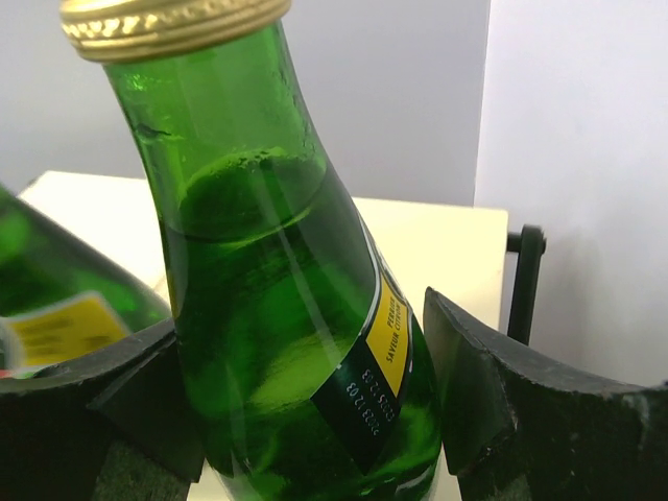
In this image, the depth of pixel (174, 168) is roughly 6.3 centimetres.
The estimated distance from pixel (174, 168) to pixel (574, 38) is 29.5 centimetres.
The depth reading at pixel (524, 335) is 26.6 centimetres.
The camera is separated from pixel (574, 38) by 26.4 centimetres.
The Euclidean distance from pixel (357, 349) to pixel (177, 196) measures 4.1 centimetres.
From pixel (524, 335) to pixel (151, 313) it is 22.3 centimetres.
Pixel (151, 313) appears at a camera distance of 15.6 centimetres.
